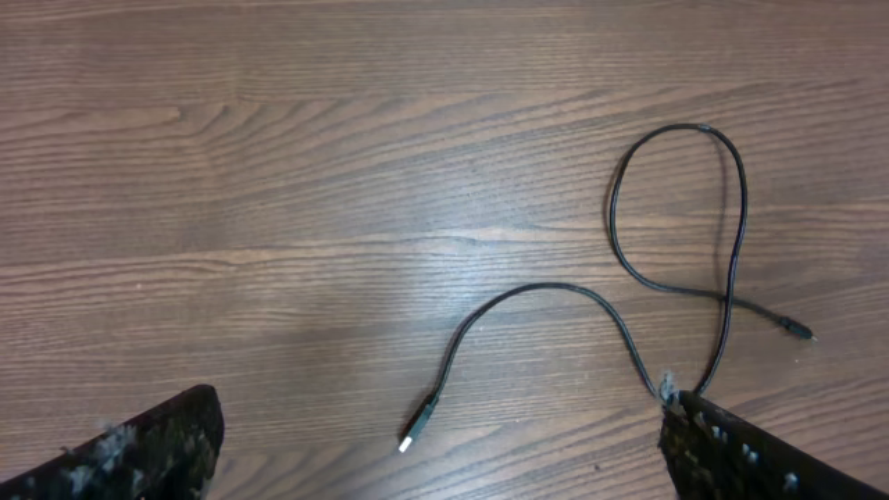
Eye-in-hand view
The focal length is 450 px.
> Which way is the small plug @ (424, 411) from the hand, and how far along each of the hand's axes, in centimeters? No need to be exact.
2 left, 20 down, 19 forward
